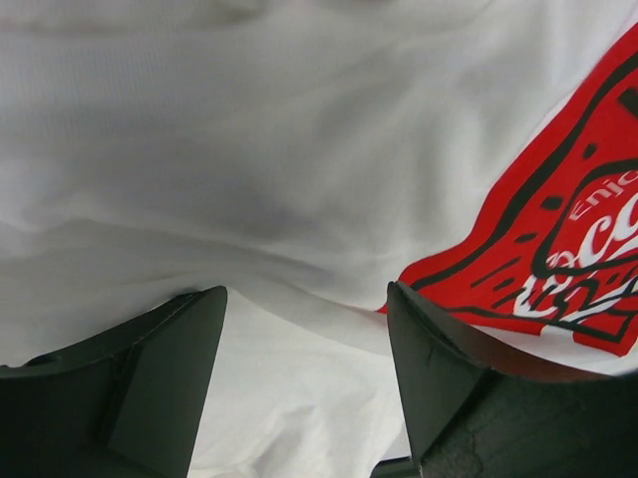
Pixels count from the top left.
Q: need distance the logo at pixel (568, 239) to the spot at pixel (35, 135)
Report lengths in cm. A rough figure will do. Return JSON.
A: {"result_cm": 22}
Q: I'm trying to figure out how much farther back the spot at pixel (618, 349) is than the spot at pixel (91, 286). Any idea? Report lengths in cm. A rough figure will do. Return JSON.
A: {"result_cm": 21}
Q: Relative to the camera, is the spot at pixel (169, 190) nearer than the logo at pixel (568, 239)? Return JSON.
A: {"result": true}
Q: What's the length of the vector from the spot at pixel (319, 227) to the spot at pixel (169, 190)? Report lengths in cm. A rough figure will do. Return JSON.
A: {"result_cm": 5}
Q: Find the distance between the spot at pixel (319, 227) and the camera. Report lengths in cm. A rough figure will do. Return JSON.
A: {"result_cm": 14}
